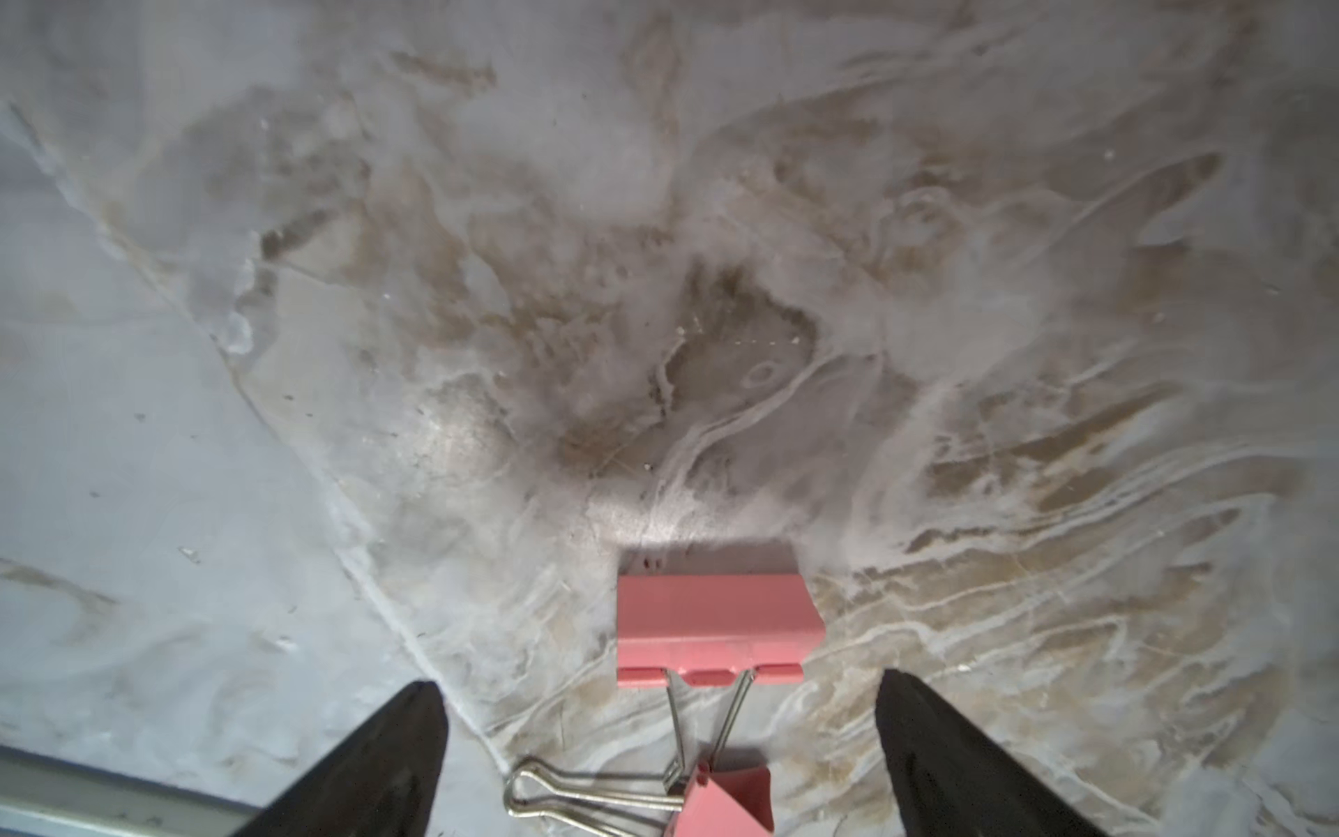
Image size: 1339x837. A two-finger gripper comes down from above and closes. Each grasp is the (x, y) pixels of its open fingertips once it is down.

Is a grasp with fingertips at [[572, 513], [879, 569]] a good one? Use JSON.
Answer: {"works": false, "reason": "slips"}

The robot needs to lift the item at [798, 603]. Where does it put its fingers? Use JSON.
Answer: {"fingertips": [[551, 613], [858, 622]]}

